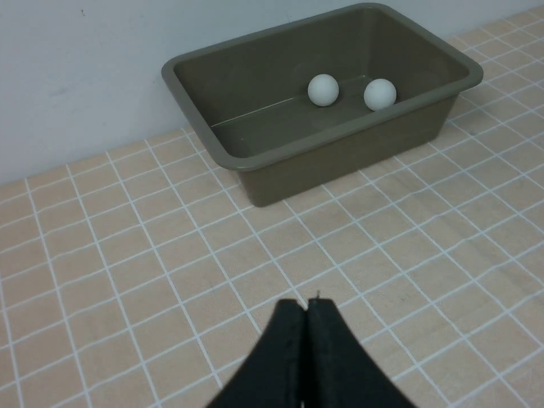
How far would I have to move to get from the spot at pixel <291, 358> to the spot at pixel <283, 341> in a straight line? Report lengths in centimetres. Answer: It comes to 0.5 centimeters.
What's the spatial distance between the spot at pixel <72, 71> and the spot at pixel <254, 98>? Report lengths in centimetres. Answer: Approximately 21.1 centimeters.
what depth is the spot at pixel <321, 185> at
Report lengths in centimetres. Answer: Approximately 56.6 centimeters.
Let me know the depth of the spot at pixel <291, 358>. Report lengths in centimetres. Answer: 8.8 centimeters.
